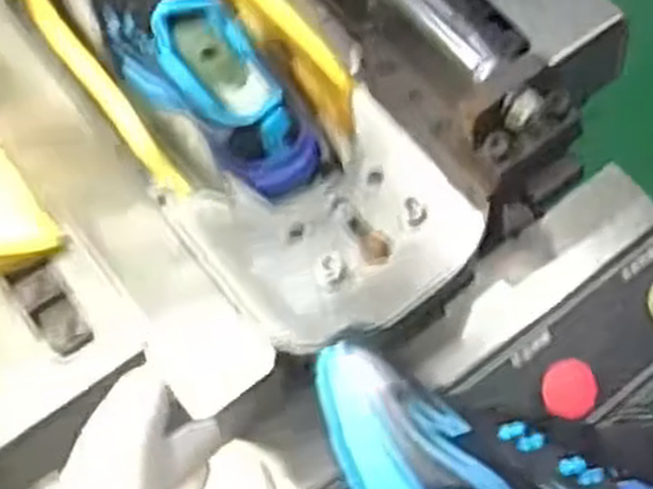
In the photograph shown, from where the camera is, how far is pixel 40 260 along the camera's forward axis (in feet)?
2.283

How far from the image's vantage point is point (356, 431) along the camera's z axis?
40.7 cm

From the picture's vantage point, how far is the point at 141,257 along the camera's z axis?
2.167 ft

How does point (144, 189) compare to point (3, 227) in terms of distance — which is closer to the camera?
point (144, 189)

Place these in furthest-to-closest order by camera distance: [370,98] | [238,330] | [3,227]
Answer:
1. [3,227]
2. [370,98]
3. [238,330]

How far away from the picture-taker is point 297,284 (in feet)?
2.092

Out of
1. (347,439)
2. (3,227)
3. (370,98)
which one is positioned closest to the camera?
(347,439)

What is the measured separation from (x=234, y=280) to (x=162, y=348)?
0.060 m

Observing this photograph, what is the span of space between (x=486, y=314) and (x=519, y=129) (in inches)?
6.77

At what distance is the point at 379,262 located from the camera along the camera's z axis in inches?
24.89

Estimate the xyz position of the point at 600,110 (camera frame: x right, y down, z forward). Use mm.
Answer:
(514, -256, 1758)

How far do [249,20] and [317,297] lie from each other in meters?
0.314

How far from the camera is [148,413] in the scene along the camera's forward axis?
363mm

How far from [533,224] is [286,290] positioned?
0.679ft

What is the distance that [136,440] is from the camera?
356 mm

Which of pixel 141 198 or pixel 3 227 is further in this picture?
pixel 3 227

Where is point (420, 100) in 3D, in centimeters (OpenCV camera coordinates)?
(6.4, -9.7, 65.3)

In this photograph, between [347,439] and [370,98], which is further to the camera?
[370,98]

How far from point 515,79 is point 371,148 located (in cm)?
12.2

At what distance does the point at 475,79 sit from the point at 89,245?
10.70 inches

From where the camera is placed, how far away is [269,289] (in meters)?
0.639

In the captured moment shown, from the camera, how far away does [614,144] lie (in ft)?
5.734

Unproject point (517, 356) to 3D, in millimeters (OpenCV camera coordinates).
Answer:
(142, 84, 703)
